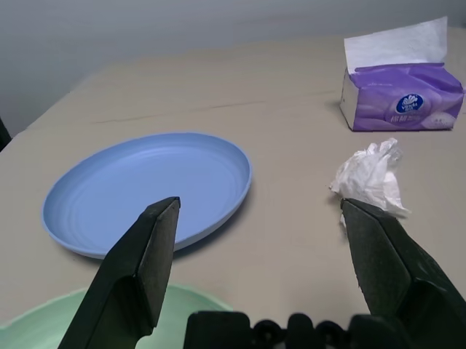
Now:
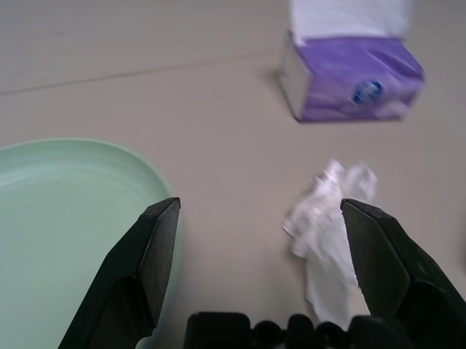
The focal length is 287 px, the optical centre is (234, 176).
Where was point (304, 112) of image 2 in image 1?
[356, 122]
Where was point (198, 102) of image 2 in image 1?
[273, 120]
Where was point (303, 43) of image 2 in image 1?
[353, 71]
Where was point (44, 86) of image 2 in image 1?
[170, 113]
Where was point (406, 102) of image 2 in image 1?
[451, 113]
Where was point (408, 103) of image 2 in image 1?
[452, 114]
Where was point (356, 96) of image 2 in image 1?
[399, 106]
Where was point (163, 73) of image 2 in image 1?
[250, 105]
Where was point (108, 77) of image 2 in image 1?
[211, 108]
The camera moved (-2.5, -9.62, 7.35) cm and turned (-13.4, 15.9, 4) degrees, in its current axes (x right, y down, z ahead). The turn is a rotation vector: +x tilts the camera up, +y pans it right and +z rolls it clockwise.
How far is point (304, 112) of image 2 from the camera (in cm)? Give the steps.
Same point in image 1: (356, 122)
Lens distortion: small
Without the rotation = (356, 122) rotated by (13.4, -15.9, -4) degrees = (269, 49)
Shift in y = 49 - 112 = -63 px
Pixels from centre = 49 - 176 = -127 px
Depth = (focal length × move down - pixels from centre × move ahead) / shift = (287 × (-9.62) - (-127) × 7.35) / (-63) = (-2760.94 - (-933.45)) / (-63) = -1827.49 / (-63) = 29.0 cm
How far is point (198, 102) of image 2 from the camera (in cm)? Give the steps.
Same point in image 1: (273, 120)
Lens distortion: small
Without the rotation = (273, 120) rotated by (13.4, -15.9, -4) degrees = (186, 45)
Shift in y = 45 - 102 = -57 px
Pixels from centre = 45 - 176 = -131 px
Depth = (focal length × move down - pixels from centre × move ahead) / shift = (287 × (-9.62) - (-131) × 7.35) / (-57) = (-2760.94 - (-962.85)) / (-57) = -1798.09 / (-57) = 31.5 cm
